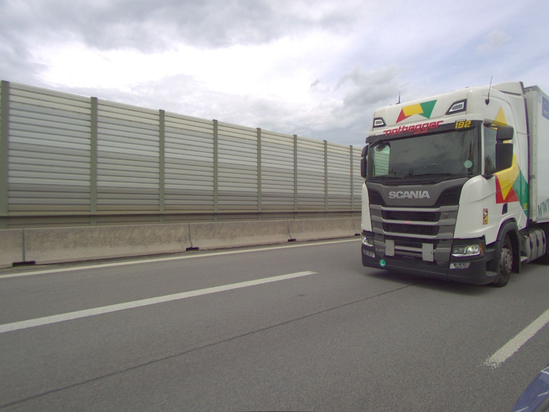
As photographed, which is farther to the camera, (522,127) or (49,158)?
(49,158)

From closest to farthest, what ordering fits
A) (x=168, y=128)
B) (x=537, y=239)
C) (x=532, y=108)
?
(x=532, y=108) < (x=537, y=239) < (x=168, y=128)

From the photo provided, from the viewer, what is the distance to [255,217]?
13.5m

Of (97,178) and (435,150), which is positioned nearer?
(435,150)

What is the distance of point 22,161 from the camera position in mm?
8801

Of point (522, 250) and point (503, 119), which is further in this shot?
point (522, 250)

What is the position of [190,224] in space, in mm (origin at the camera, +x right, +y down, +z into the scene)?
(-2534, 518, 10325)

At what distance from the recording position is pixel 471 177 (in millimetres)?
5727

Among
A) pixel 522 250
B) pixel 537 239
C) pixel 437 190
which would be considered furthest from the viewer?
pixel 537 239

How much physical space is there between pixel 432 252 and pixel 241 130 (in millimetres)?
8921

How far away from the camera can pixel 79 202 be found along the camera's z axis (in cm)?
961

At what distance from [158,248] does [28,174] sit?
3737mm

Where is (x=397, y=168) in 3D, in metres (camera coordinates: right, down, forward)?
(2.94, -0.87, 8.13)

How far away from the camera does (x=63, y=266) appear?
25.8ft

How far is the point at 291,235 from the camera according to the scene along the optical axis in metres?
12.7

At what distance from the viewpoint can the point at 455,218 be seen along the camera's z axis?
5894 millimetres

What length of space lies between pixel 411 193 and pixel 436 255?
3.94 ft

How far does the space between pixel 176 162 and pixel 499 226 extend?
9.27 metres

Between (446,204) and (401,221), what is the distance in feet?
3.24

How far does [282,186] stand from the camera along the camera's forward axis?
569 inches

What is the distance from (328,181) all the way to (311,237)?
3.91 metres

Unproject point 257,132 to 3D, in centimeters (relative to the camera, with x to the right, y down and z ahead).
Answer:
(-67, -287, 1369)

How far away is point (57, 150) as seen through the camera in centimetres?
929
